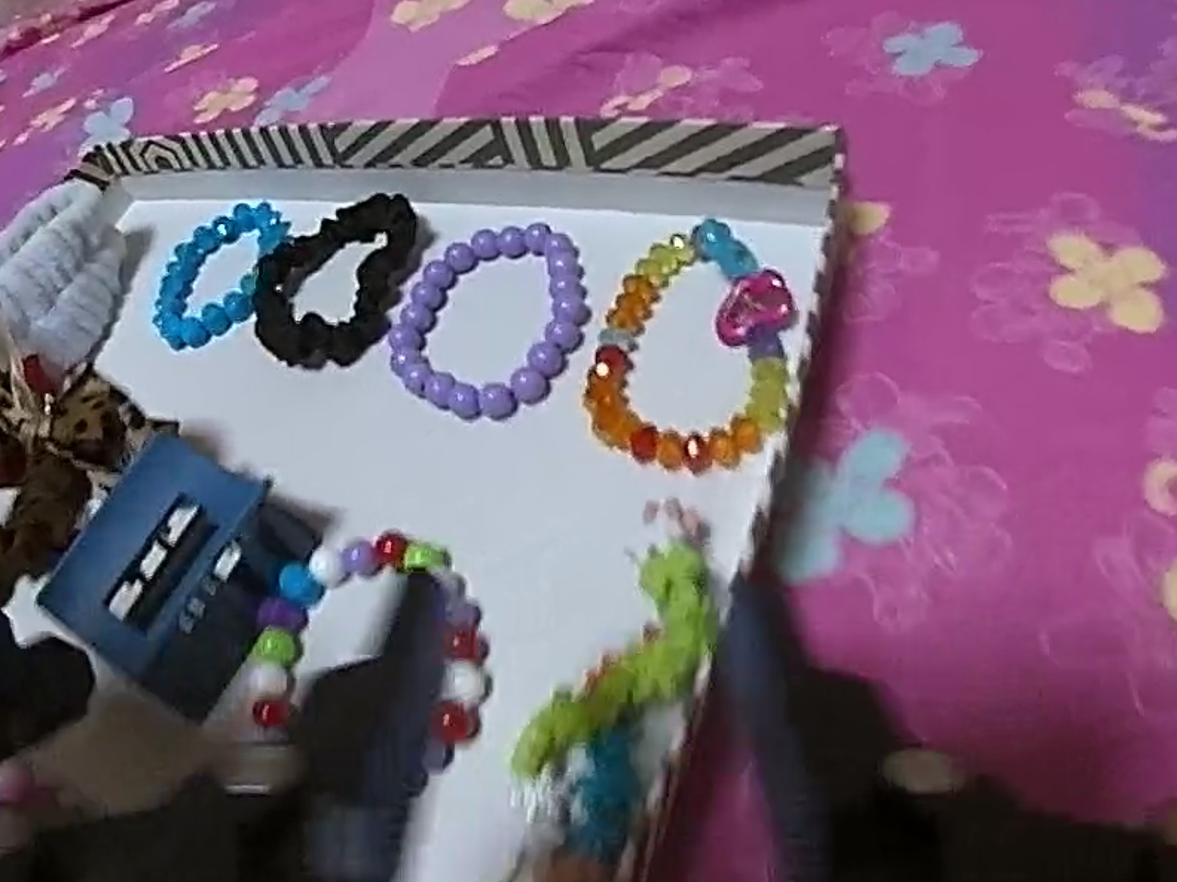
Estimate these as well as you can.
Q1. If the picture stays fixed, which way must the frame move to put the black scrunchie at <294, 336> in the centre, left or right?
A1. left

Q2. From the camera's view, which of left or right makes the statement 'the black scrunchie at <294, 336> lies to the ___ of the small pink charm at <757, 303>' true?
A2. left

